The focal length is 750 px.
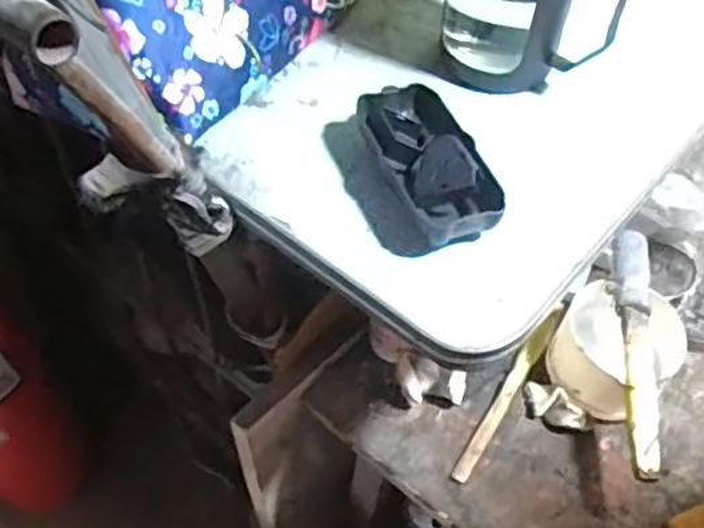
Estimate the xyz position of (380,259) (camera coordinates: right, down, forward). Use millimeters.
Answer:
(17, -2, 401)

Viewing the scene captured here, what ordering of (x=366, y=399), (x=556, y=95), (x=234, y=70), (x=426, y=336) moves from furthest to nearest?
(x=366, y=399) > (x=556, y=95) > (x=234, y=70) > (x=426, y=336)

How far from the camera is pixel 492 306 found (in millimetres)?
379

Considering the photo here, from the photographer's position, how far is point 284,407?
55.2cm

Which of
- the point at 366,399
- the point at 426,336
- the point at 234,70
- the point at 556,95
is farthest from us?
the point at 366,399

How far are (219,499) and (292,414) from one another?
0.367m

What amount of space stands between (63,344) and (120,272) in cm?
40.1

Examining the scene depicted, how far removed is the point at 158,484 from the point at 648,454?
0.634m

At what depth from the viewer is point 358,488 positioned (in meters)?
0.676

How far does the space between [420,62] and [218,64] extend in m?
0.143

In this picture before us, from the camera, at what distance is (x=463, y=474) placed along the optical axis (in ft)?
1.700

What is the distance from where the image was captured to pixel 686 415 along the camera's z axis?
0.559 meters

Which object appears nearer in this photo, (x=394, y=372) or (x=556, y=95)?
(x=556, y=95)

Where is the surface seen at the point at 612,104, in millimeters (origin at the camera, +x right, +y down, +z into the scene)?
(172, -104, 484)

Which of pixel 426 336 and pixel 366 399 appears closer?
pixel 426 336

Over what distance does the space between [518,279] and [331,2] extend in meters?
0.230

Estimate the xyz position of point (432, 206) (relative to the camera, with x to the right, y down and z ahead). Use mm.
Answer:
(46, -32, 417)

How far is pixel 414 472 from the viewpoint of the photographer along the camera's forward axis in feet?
1.705

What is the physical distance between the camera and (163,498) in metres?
0.910

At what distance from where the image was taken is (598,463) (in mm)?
529

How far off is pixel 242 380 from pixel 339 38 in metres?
0.304

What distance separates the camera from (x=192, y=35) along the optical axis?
16.60 inches
